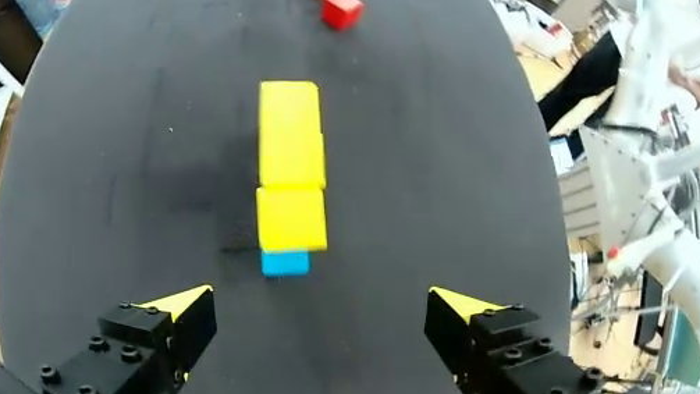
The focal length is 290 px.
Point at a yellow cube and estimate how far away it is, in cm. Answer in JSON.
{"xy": [288, 213], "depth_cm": 14.1}
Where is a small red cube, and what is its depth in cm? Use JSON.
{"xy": [341, 10], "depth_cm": 26.4}
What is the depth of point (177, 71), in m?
0.25
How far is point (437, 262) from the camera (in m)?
0.24
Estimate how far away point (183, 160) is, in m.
0.23
